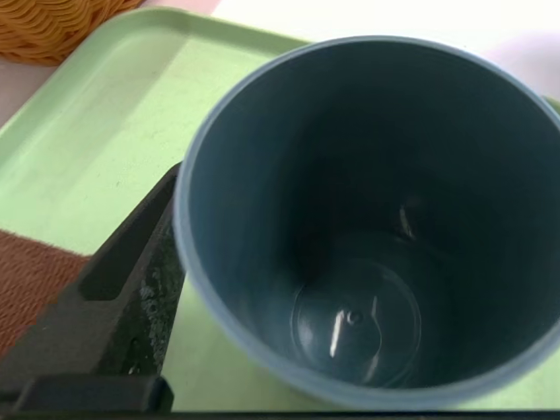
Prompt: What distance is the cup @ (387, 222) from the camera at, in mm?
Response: roughly 143 millimetres

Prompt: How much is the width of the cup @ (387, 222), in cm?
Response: roughly 6.8 centimetres

